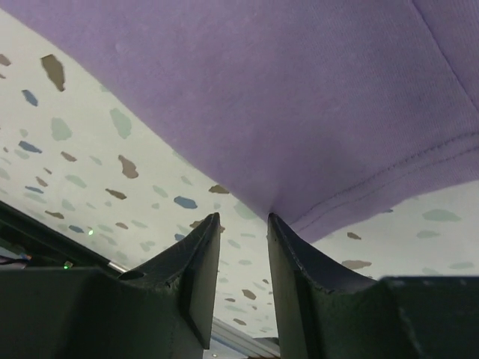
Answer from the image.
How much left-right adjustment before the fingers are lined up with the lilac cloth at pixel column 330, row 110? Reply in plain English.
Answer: 0.034 m to the right, more or less.
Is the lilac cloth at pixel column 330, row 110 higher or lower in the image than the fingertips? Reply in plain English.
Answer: The lilac cloth at pixel column 330, row 110 is higher in the image.
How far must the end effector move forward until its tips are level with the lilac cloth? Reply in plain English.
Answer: 0.013 m from the fingertips.
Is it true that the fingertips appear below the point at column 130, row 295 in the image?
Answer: No.
